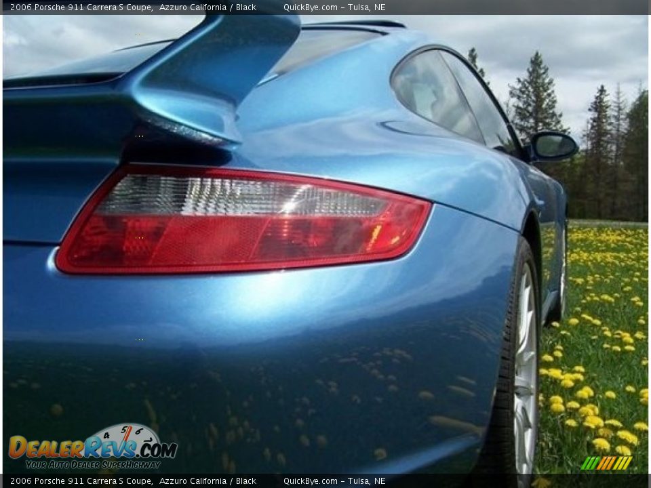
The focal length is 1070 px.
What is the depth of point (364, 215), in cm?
144.0
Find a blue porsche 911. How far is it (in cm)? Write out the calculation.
Location: (275, 255)
Opposite edges: (7, 239), (564, 272)
Size in the image = √((564 - 7)² + (272 - 239)²) = 558 px
Actual size ≈ 73.2 cm
Depth = focal length · actual size / size in the image = 1070 · 73.2 / 558 = 140.4 cm
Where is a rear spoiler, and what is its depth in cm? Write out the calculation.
Location: (157, 89)
Opposite edges: (5, 140), (296, 38)
Size in the image = √((296 - 5)² + (140 - 38)²) = 308 px
Actual size ≈ 39.8 cm
Depth = focal length · actual size / size in the image = 1070 · 39.8 / 308 = 138.3 cm
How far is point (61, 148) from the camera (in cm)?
139.1
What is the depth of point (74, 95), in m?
1.351
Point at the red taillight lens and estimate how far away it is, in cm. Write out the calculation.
Location: (235, 221)
Opposite edges: (70, 230), (425, 219)
Size in the image = √((425 - 70)² + (230 - 219)²) = 355 px
Actual size ≈ 46.5 cm
Depth = focal length · actual size / size in the image = 1070 · 46.5 / 355 = 140.2 cm
